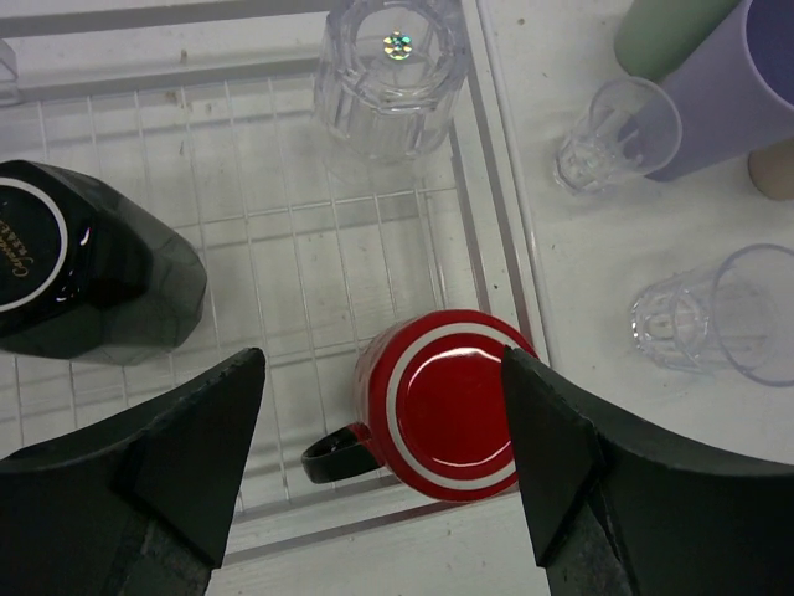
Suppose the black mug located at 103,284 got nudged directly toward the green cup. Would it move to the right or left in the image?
right
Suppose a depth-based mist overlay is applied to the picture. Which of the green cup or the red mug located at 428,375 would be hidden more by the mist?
the green cup
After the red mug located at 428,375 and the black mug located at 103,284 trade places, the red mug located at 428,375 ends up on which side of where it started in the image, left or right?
left
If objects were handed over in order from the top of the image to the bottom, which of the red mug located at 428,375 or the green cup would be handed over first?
the green cup
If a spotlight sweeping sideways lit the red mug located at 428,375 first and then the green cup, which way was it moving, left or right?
right
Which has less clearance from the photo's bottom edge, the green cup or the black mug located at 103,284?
the black mug
